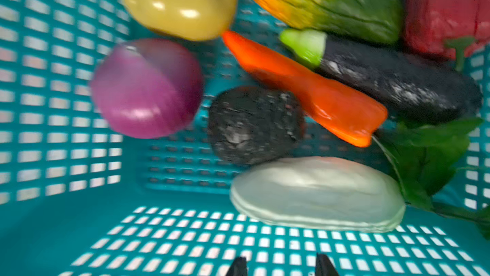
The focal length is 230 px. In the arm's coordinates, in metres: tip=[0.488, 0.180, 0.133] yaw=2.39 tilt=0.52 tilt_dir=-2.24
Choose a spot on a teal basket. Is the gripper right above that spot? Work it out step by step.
Teal basket: at (34, 240)
Spot straight below the gripper: (279, 220)
Gap right in the image ~ -0.142 m
Gap up in the image ~ -0.004 m
Image right, in the arm's axes = (cos(yaw), sin(yaw)) = (cos(2.39), sin(2.39)) = (-0.731, 0.683)
Image up, in the arm's axes = (-sin(yaw), cos(yaw)) = (-0.683, -0.731)
Move = gap right * image right + gap up * image up = -0.142 * (-0.731, 0.683) + (-0.004) * (-0.683, -0.731) = (0.107, -0.094) m
New position = tip + move = (0.488, 0.180) + (0.107, -0.094) = (0.595, 0.086) m
Distance to move = sqrt(0.107**2 + (-0.094)**2) = 0.142 m
Lined up (within 0.02 m)? 0.142 >= 0.02, so no
